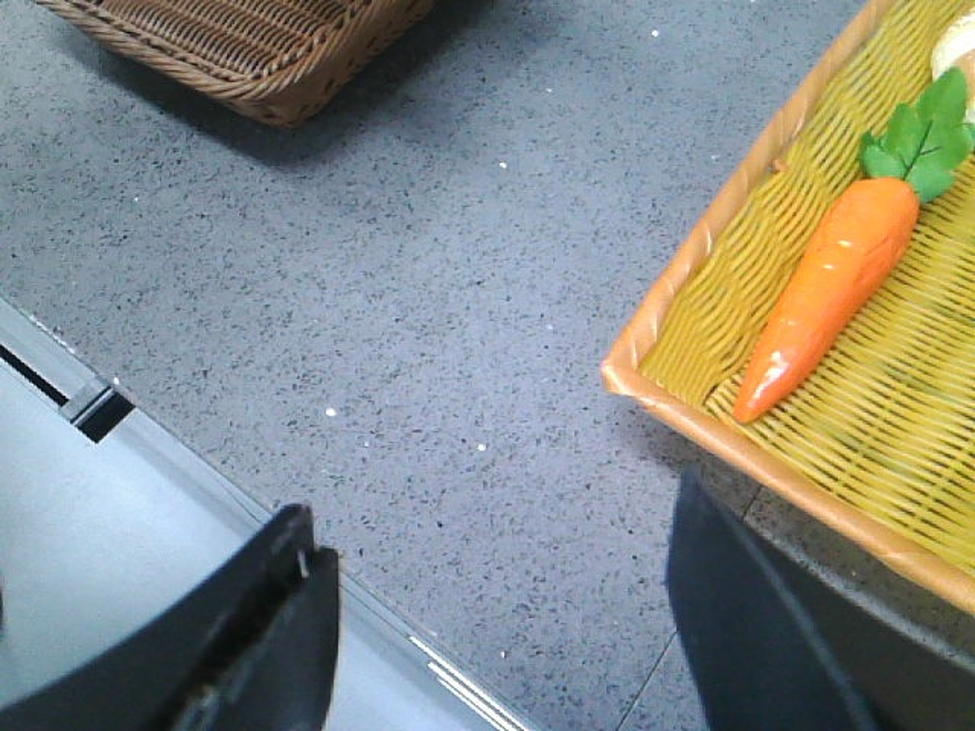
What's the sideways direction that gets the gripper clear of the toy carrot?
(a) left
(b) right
a

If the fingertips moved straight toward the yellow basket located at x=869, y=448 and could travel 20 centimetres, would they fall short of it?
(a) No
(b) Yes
b

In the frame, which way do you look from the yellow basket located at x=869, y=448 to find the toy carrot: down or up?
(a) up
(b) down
a

